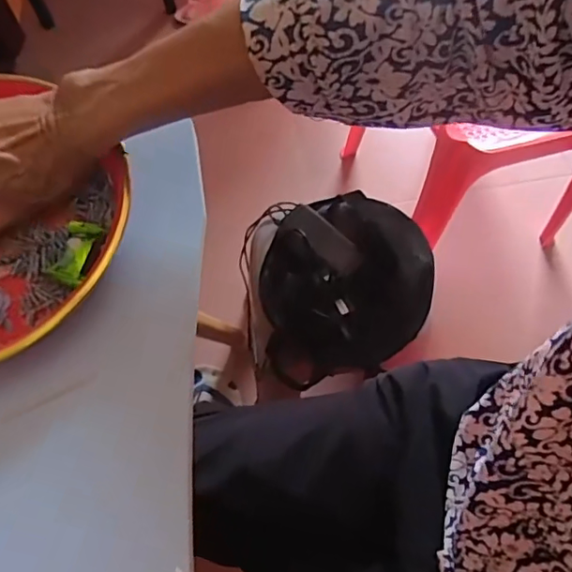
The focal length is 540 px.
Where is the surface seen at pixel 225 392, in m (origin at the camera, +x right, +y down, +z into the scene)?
(-0.119, 0.209, 1.054)

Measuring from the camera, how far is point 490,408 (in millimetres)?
401

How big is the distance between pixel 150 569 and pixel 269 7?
1.059 ft

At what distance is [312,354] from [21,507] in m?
0.495

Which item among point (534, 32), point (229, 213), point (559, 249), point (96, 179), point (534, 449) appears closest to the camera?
point (534, 32)

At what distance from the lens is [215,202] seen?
171.6 centimetres

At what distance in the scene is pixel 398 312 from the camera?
0.729m

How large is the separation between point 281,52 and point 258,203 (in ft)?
4.797

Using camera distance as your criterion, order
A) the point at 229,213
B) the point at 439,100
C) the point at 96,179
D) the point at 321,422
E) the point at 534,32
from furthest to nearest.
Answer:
1. the point at 229,213
2. the point at 321,422
3. the point at 96,179
4. the point at 439,100
5. the point at 534,32

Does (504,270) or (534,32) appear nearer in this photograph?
(534,32)

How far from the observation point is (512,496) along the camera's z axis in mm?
311

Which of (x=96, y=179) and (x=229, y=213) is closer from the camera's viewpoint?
(x=96, y=179)

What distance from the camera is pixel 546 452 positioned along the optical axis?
0.287 m

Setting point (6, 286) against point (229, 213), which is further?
point (229, 213)

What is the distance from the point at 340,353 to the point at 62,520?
0.489 metres

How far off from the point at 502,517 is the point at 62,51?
1812mm

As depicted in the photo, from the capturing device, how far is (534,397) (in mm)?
277

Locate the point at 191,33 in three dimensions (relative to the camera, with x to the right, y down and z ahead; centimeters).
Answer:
(-5.3, -14.3, 30.3)

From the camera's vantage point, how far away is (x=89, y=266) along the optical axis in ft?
1.108

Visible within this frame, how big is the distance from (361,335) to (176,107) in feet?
1.547

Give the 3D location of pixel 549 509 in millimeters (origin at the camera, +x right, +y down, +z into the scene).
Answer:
(149, 127, 304)

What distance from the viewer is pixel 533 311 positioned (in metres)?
1.281

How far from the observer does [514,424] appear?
29.0 cm
